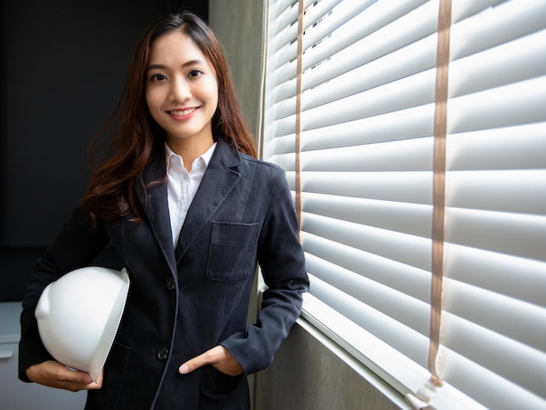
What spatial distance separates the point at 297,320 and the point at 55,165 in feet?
5.21

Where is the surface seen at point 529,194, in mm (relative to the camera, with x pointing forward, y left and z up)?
(531, -312, 13)

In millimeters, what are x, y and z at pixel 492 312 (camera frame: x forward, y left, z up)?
(578, -291, -143)

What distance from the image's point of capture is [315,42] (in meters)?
1.11

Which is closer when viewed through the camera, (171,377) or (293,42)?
(171,377)

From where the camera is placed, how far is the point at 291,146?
129 centimetres

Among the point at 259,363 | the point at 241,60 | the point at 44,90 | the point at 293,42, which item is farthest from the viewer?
the point at 44,90

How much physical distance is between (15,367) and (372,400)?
1.59 meters

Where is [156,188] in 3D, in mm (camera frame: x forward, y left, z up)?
(1037, 278, 39)

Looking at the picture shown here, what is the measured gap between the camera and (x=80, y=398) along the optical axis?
186cm

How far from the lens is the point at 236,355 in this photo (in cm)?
94

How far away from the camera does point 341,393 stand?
0.90m

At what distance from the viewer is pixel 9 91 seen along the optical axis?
2.05 meters

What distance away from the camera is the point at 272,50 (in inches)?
56.6

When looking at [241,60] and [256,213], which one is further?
[241,60]

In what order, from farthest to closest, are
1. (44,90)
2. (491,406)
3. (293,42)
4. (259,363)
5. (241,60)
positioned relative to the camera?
(44,90)
(241,60)
(293,42)
(259,363)
(491,406)

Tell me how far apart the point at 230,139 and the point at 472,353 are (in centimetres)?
78

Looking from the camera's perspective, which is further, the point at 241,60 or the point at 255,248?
the point at 241,60

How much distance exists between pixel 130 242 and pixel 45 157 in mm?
1397

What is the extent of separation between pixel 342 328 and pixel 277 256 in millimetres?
232

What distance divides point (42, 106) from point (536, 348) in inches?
87.8

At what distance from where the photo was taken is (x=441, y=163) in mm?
645

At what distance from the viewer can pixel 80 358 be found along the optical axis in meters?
0.90
